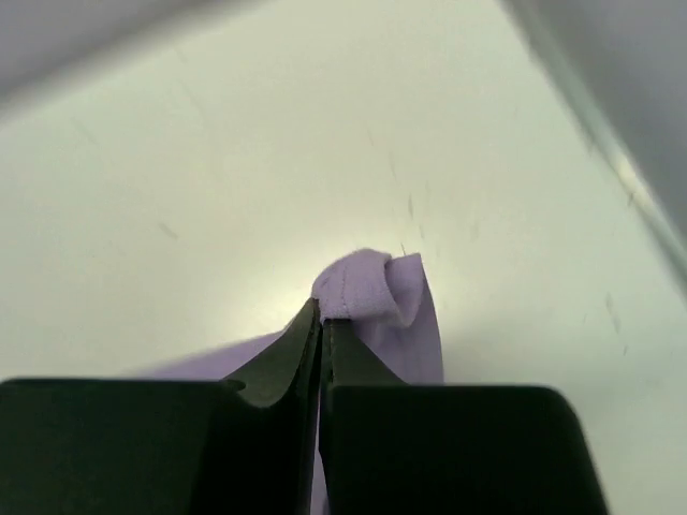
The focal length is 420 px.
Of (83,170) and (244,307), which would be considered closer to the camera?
(244,307)

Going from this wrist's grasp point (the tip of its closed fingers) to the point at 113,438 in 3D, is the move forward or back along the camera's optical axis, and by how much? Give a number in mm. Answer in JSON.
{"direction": "back", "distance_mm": 118}

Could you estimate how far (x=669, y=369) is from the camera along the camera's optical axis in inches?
12.30

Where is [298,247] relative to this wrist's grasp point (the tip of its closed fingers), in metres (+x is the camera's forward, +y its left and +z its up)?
(0.215, 0.033, 0.031)

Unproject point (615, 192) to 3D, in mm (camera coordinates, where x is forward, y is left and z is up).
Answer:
(339, -222, 58)

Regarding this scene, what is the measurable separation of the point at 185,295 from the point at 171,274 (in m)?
0.024

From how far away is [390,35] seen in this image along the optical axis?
1.276ft

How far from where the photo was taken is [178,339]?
364mm

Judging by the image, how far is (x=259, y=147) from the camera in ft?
1.264

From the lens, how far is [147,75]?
0.414 metres

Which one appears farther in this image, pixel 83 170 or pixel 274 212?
pixel 83 170

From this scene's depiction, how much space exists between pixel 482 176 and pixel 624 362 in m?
0.181

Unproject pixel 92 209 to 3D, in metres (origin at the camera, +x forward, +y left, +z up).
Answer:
(0.396, 0.239, 0.052)

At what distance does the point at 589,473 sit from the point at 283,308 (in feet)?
1.097

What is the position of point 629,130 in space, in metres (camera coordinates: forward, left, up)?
(0.359, -0.247, 0.116)

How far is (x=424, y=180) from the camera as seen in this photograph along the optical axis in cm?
36.1

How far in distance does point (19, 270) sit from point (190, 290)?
0.576 ft

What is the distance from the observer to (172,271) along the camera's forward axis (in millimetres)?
375

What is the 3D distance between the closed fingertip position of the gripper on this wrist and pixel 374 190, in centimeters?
23.2

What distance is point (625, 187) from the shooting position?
0.340m

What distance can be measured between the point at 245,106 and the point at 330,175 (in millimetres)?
109

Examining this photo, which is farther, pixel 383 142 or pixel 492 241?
pixel 383 142

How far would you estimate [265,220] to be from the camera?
37.2cm

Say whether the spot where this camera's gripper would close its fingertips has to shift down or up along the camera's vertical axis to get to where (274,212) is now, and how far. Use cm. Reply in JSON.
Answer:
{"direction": "up", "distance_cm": 6.2}

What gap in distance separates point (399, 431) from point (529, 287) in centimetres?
33.6
